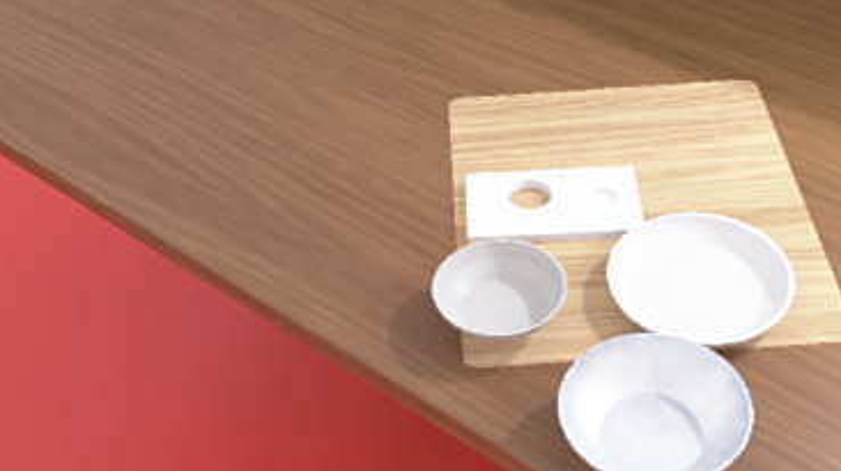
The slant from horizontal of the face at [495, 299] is 0°.
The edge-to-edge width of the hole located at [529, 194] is 4.7 centimetres.
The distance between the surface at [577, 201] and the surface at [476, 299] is 16.2 centimetres.
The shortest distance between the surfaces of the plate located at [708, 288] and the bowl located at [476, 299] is 4.2 centimetres.
